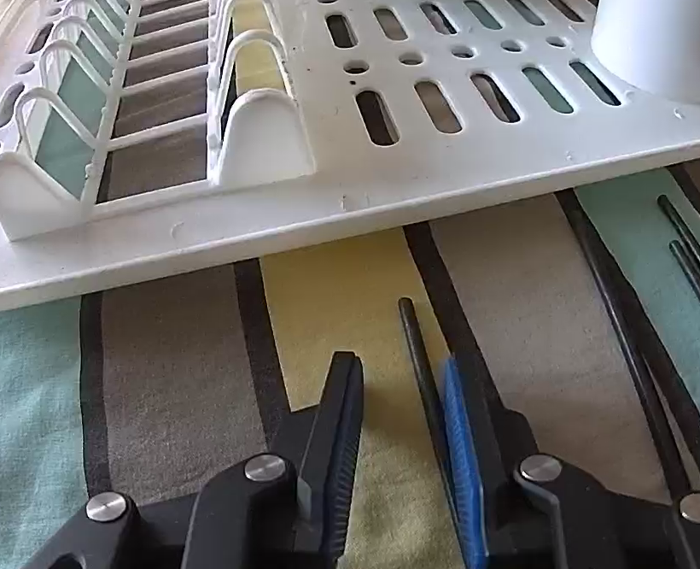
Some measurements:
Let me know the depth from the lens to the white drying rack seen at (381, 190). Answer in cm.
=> 15.3 cm
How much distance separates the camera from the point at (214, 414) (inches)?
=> 5.1 in
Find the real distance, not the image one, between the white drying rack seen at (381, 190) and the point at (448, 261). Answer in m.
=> 0.029 m
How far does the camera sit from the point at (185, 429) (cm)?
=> 12.7 cm
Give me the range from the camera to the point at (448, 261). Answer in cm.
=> 15.0 cm
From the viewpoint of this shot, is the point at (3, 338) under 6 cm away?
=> No
